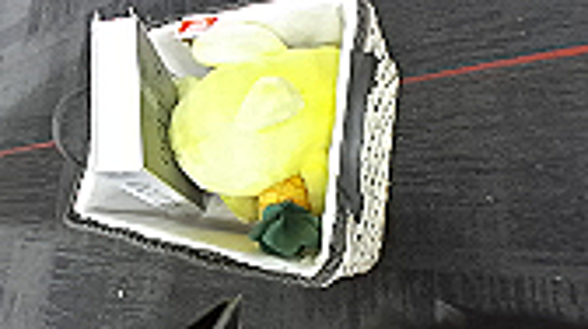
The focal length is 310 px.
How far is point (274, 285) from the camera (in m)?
0.449
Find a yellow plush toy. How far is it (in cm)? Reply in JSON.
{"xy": [253, 117], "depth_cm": 28.8}
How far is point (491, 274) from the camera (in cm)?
33.6
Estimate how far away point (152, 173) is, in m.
0.289
